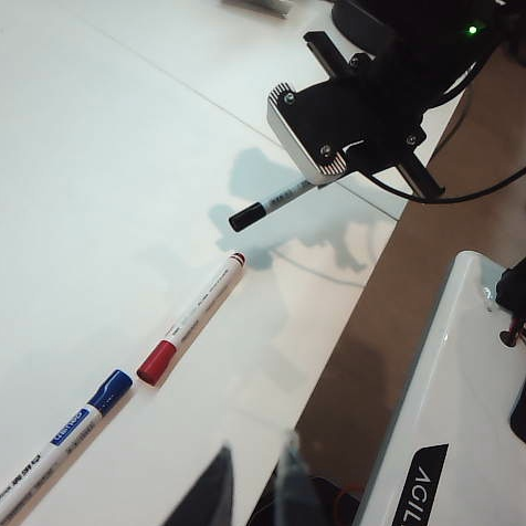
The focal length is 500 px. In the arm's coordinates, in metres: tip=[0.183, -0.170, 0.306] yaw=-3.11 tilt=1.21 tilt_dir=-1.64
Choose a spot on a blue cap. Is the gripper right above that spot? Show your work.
Blue cap: pixel (118, 381)
Spot straight below the gripper: below the picture
Offset right in the picture ≈ -0.060 m
Offset up in the picture ≈ 0.134 m
Picture right, in the arm's axes = (cos(yaw), sin(yaw)) = (cos(-3.11), sin(-3.11)) = (-1.000, -0.032)
Picture up, in the arm's axes = (-sin(yaw), cos(yaw)) = (0.032, -1.000)
Move = offset right × picture right + offset up × picture up = -0.060 × (-1.000, -0.032) + 0.134 × (0.032, -1.000) = (0.064, -0.132) m
Goal = tip + move = (0.183, -0.170) + (0.064, -0.132) = (0.247, -0.302) m
Length of the move = √(0.064² + (-0.132)²) = 0.147 m
Lined up (within 0.02 m)? 0.147 ≥ 0.02, so no
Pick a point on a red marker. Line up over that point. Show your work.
Red marker: pixel (200, 312)
Spot straight below the gripper: below the picture
Offset right in the picture ≈ -0.011 m
Offset up in the picture ≈ 0.206 m
Picture right, in the arm's axes = (cos(yaw), sin(yaw)) = (cos(-3.11), sin(-3.11)) = (-1.000, -0.032)
Picture up, in the arm's axes = (-sin(yaw), cos(yaw)) = (0.032, -1.000)
Move = offset right × picture right + offset up × picture up = -0.011 × (-1.000, -0.032) + 0.206 × (0.032, -1.000) = (0.018, -0.206) m
Goal = tip + move = (0.183, -0.170) + (0.018, -0.206) = (0.201, -0.376) m
Length of the move = √(0.018² + (-0.206)²) = 0.207 m
Lined up before the move (within 0.02 m)? 0.207 ≥ 0.02, so no
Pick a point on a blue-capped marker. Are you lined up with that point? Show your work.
Blue-capped marker: pixel (33, 475)
Spot straight below the gripper: below the picture
Offset right in the picture ≈ -0.094 m
Offset up in the picture ≈ 0.065 m
Picture right, in the arm's axes = (cos(yaw), sin(yaw)) = (cos(-3.11), sin(-3.11)) = (-1.000, -0.032)
Picture up, in the arm's axes = (-sin(yaw), cos(yaw)) = (0.032, -1.000)
Move = offset right × picture right + offset up × picture up = -0.094 × (-1.000, -0.032) + 0.065 × (0.032, -1.000) = (0.096, -0.062) m
Goal = tip + move = (0.183, -0.170) + (0.096, -0.062) = (0.279, -0.232) m
Length of the move = √(0.096² + (-0.062)²) = 0.114 m
Lined up (within 0.02 m)? 0.114 ≥ 0.02, so no
